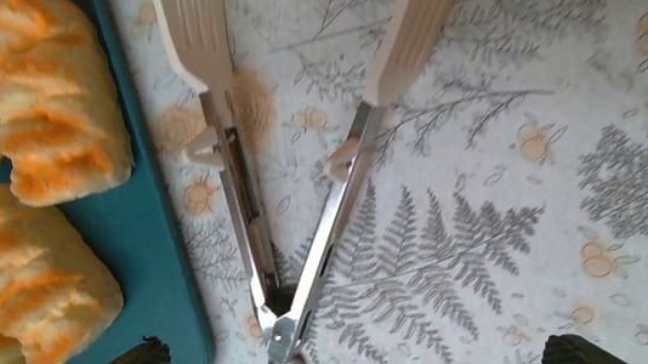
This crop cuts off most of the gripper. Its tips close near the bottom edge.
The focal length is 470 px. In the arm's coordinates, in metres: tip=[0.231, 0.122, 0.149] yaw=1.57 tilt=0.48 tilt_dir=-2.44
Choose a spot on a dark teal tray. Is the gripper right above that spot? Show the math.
Dark teal tray: pixel (126, 223)
Where the gripper would land: (448, 239)
Error right in the picture ~ -0.189 m
Error up in the picture ~ 0.003 m
Picture right, in the arm's axes = (cos(yaw), sin(yaw)) = (cos(1.57), sin(1.57)) = (0.001, 1.000)
Picture up, in the arm's axes = (-sin(yaw), cos(yaw)) = (-1.000, 0.001)
Move = error right * picture right + error up * picture up = -0.189 * (0.001, 1.000) + 0.003 * (-1.000, 0.001) = (-0.003, -0.189) m
New position = tip + move = (0.231, 0.122) + (-0.003, -0.189) = (0.228, -0.067) m
Distance to move = sqrt((-0.003)**2 + (-0.189)**2) = 0.189 m
Lined up (within 0.02 m)? 0.189 >= 0.02, so no
